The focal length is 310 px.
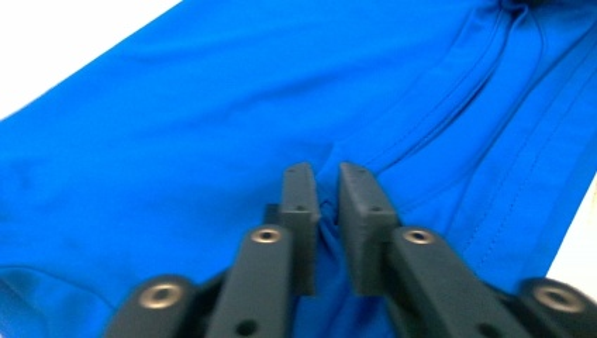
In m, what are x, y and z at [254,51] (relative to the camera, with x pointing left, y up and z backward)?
(0.023, 0.061, -0.158)

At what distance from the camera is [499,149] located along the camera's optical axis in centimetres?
11.1

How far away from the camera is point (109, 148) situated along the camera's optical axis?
126mm

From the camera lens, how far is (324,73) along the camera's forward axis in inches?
5.67

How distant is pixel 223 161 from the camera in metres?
0.118

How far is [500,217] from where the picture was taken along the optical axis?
0.316ft

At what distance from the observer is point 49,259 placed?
0.326 feet

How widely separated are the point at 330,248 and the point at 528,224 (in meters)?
0.063

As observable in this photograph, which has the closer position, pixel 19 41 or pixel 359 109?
pixel 359 109

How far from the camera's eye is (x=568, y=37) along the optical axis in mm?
142

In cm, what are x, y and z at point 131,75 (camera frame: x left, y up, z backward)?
(8.3, 4.7, -15.1)

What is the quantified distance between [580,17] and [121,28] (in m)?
0.240

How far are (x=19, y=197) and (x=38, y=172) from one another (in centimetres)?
1.1

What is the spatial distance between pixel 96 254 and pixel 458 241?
0.382ft

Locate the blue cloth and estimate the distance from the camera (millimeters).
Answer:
(210, 104), 134 millimeters

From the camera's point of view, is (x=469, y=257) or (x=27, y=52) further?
(x=27, y=52)

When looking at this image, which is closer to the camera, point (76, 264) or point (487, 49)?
point (76, 264)

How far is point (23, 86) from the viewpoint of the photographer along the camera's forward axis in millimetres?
156
